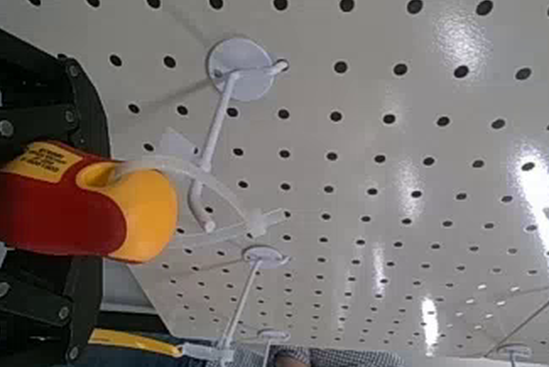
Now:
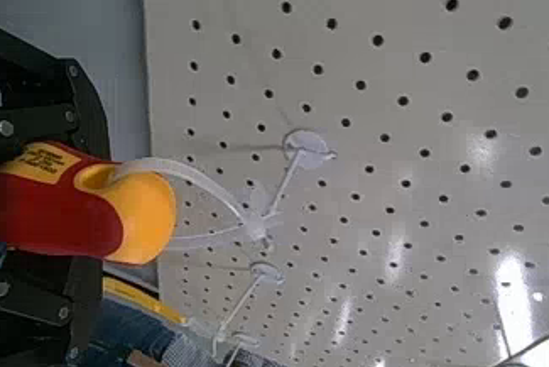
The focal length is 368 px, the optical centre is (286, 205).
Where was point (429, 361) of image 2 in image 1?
[493, 295]
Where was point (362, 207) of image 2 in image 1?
[349, 128]
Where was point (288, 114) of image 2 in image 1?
[195, 22]
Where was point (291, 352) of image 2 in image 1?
[329, 333]
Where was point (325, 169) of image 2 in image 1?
[279, 92]
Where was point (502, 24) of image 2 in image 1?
out of view
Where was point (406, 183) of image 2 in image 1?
[400, 68]
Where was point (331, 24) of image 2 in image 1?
out of view
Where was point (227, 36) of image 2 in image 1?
out of view
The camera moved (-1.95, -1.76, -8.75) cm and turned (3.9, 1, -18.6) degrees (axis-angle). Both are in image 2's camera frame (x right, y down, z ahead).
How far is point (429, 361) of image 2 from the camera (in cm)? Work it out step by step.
In image 1: (493, 295)
Lens distortion: small
Without the rotation = (493, 295) rotated by (-3.9, -1, 18.6) degrees = (446, 383)
Parallax in y = 383 - 361 = 22 px
Pixels from centre = 383 - 205 = 178 px
Depth = (focal length * move down - pixels from centre * move ahead) / parallax = (368 * (-1.76) - 178 * (-8.75)) / 22 = (-647.68 - (-1557.5)) / 22 = 909.82 / 22 = 41.4 cm
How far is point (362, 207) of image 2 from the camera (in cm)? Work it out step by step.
In image 1: (349, 128)
Lens distortion: small
Without the rotation = (349, 128) rotated by (-3.9, -1, 18.6) degrees = (359, 176)
Parallax in y = 176 - 207 = -31 px
Pixels from centre = 176 - 205 = -29 px
Depth = (focal length * move down - pixels from centre * move ahead) / parallax = (368 * (-1.76) - (-29) * (-8.75)) / (-31) = (-647.68 - 253.75) / (-31) = -901.43 / (-31) = 29.1 cm
